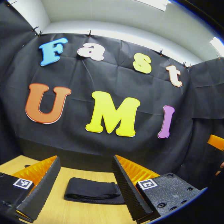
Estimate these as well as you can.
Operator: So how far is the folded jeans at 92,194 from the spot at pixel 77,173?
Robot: 24.2 centimetres.
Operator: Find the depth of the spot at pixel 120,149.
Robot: 67.6 centimetres.
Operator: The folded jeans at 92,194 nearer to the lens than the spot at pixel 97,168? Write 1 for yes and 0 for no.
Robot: 1
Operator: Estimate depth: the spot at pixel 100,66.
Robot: 72.6 centimetres.
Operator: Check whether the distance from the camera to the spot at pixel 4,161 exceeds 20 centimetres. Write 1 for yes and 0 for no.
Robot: 1
